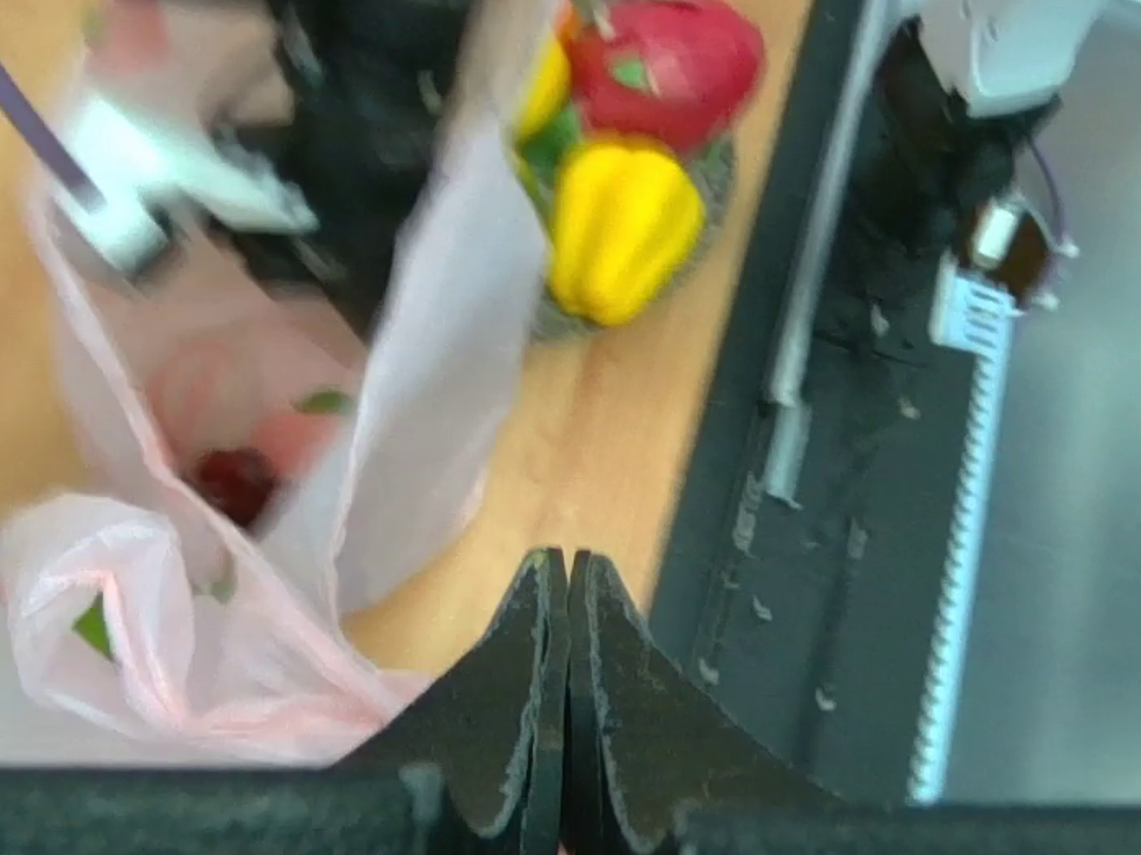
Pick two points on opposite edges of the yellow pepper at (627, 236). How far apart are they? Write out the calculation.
Actual size ≈ 9.3 cm
Edges: (622, 322), (633, 137)
Size in pixels = √((633 - 622)² + (322 - 137)²) = 185 px
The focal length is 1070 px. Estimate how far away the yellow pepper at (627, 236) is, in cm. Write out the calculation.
Distance from the camera = focal length × actual size / size in pixels = 1070 × 9.3 / 185 = 53.8 cm
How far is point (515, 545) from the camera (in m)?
0.54
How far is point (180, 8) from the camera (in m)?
0.30
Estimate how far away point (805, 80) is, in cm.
68.2
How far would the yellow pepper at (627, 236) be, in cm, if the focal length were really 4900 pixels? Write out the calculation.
Distance from the camera = focal length × actual size / size in pixels = 4900 × 9.3 / 185 = 246.3 cm
